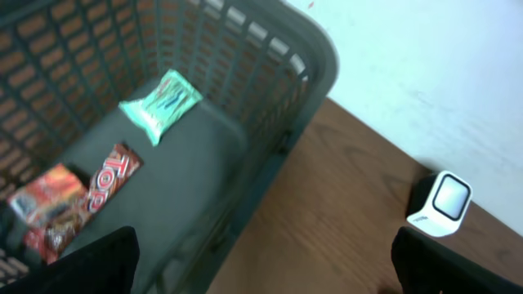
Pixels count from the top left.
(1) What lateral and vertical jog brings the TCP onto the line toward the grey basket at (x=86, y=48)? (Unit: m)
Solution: left: 0.206, up: 0.041
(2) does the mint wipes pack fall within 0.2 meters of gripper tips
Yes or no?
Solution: no
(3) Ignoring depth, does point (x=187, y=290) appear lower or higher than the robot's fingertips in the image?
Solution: lower
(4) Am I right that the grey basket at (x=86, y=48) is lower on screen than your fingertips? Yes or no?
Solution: no
